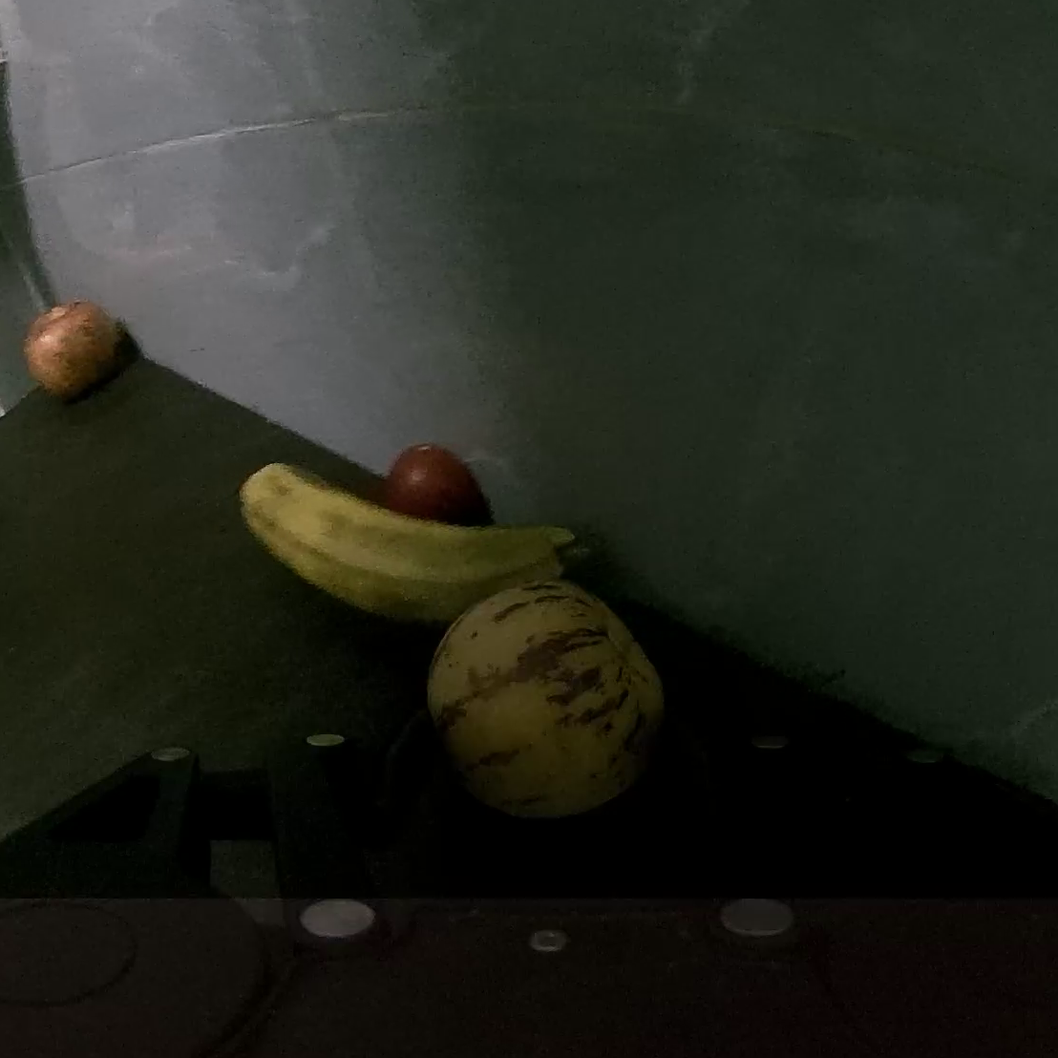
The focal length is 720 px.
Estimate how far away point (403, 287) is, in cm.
19.9
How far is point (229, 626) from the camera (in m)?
0.237
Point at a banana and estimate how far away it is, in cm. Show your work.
Location: (384, 560)
Opposite edges: (384, 615), (406, 517)
Apparent span = sqrt((406 - 384)**2 + (615 - 517)**2) = 100 px
Actual span ~ 3.0 cm
Distance from the camera = focal length * actual span / apparent span = 720 * 3.0 / 100 = 21.6 cm
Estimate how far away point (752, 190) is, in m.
0.116
